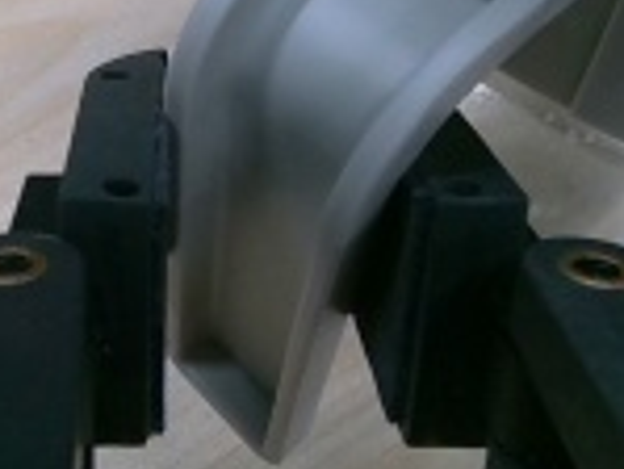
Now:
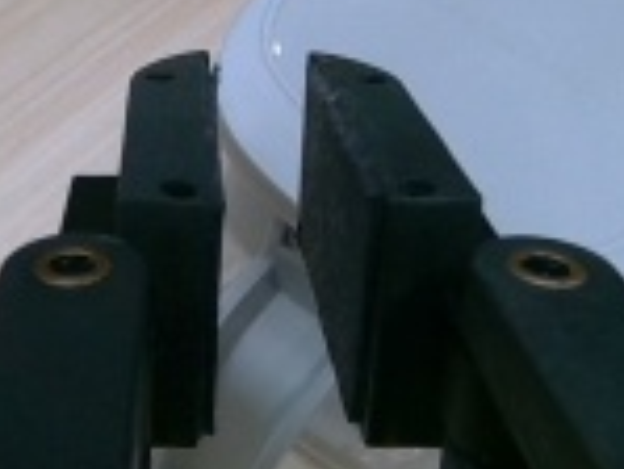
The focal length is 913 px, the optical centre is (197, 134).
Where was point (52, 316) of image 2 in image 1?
on the gripper
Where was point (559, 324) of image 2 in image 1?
on the gripper
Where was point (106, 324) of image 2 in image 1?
on the gripper
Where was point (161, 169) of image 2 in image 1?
on the gripper
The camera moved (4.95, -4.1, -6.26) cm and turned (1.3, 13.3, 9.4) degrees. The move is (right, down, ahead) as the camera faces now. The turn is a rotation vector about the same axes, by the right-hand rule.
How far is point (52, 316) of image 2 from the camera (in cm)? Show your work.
Match in image 1: it moves with the camera, so can't triangulate
Estimated depth ≈ 6.9 cm
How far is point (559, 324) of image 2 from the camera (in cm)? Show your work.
Match in image 1: it moves with the camera, so can't triangulate
Estimated depth ≈ 6.5 cm
